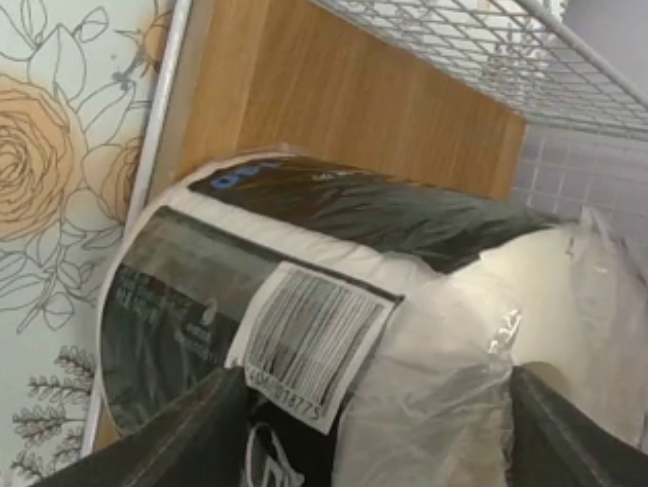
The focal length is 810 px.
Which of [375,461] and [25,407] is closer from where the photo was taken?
[375,461]

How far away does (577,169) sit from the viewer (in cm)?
37.1

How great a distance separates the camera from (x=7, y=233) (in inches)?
7.89

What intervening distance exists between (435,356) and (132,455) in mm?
51

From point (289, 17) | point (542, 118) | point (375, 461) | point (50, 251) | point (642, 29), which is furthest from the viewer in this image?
point (642, 29)

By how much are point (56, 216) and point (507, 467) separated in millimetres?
132

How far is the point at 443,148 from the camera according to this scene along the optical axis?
0.314 m

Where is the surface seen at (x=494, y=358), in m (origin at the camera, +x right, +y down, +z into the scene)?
(0.028, 0.019, 0.130)

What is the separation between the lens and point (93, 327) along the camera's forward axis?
0.738ft

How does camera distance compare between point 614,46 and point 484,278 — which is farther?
point 614,46

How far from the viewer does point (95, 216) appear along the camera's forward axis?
0.218 m

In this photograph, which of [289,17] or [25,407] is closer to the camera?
[25,407]

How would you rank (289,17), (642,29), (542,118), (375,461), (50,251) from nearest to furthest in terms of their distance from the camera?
1. (375,461)
2. (50,251)
3. (289,17)
4. (542,118)
5. (642,29)

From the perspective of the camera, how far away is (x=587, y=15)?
0.414 meters

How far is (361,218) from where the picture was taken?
165 mm

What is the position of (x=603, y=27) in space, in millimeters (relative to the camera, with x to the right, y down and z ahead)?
(143, -110, 406)

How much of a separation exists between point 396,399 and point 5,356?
0.391 ft

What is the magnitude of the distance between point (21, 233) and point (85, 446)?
0.065 m

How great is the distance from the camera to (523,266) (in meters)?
0.139

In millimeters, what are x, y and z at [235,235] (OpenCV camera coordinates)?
(-19, -2, 177)

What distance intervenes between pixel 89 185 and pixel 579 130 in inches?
8.86

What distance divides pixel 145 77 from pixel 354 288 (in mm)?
108

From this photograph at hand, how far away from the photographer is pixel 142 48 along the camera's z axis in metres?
0.219
